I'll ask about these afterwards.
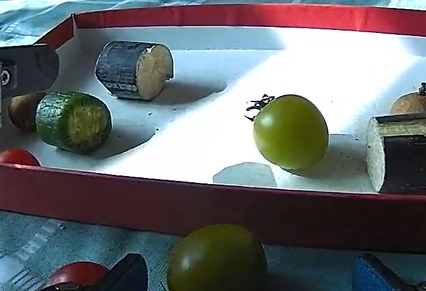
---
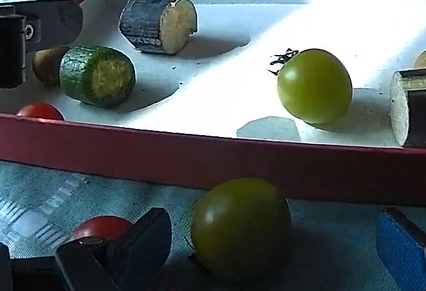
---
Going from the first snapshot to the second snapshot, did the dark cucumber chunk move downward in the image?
no
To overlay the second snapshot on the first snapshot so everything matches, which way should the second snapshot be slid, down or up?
down
